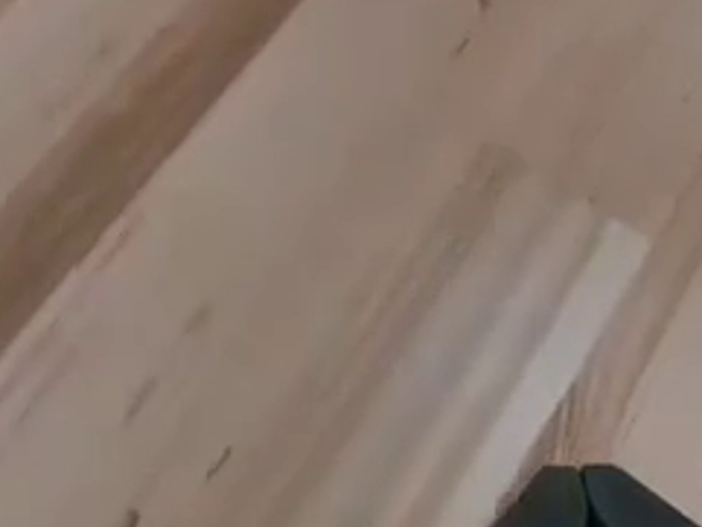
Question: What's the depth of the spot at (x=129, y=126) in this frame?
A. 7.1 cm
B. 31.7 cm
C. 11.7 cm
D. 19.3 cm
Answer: D. 19.3 cm

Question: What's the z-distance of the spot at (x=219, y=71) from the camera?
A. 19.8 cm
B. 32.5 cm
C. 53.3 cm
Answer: A. 19.8 cm

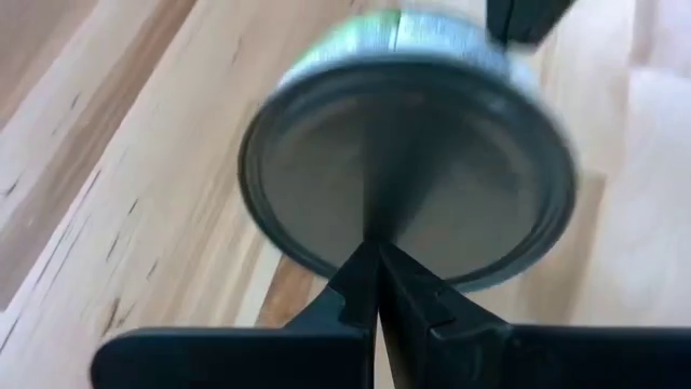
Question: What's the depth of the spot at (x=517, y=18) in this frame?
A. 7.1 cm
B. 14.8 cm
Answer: A. 7.1 cm

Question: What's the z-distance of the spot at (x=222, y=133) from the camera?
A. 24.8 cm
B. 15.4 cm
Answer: B. 15.4 cm

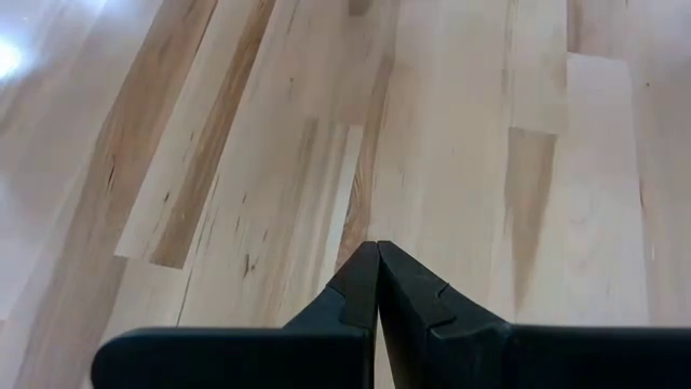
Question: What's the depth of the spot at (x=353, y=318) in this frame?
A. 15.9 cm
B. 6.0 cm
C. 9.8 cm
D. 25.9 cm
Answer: B. 6.0 cm

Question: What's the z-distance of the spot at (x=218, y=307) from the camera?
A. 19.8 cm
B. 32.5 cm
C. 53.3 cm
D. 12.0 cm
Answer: A. 19.8 cm

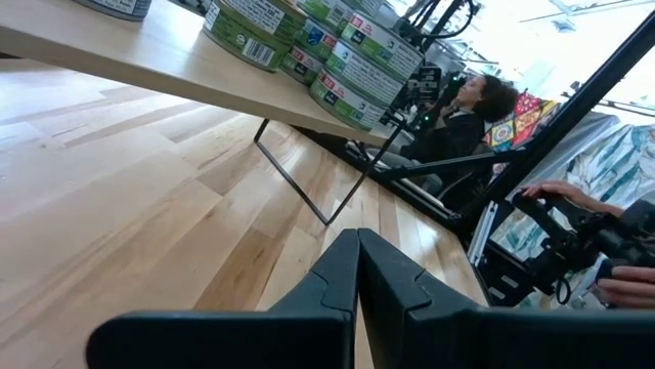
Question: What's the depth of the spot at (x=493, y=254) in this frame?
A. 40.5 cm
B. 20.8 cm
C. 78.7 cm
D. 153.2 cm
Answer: C. 78.7 cm

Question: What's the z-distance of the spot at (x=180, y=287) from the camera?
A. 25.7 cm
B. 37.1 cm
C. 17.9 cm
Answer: A. 25.7 cm

